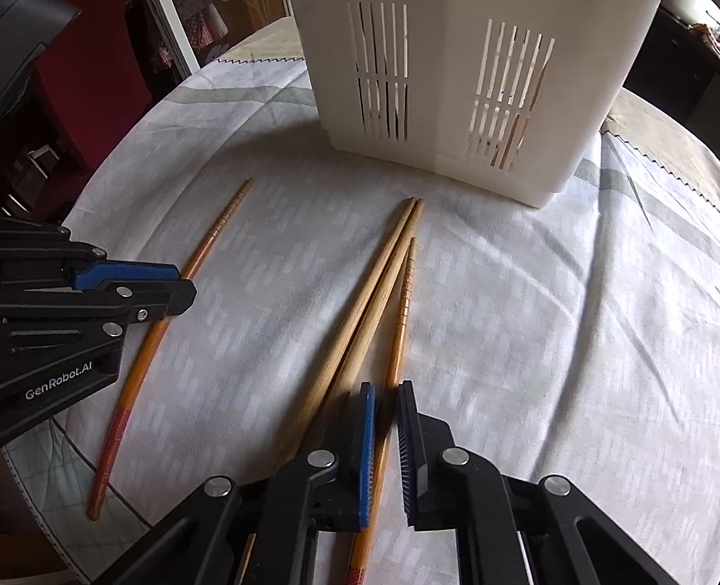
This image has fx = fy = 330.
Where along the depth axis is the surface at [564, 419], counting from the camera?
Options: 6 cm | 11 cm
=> 11 cm
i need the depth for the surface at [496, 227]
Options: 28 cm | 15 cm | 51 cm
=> 15 cm
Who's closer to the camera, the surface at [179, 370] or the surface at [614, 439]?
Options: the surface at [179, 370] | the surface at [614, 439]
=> the surface at [614, 439]
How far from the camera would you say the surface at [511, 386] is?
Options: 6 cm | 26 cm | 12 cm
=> 12 cm
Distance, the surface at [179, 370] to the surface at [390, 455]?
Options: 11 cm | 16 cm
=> 11 cm
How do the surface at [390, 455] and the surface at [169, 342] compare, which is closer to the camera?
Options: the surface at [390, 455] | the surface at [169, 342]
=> the surface at [390, 455]
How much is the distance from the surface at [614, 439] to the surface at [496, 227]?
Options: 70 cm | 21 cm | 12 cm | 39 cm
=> 12 cm
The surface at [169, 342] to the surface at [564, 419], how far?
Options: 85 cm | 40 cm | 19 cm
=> 19 cm
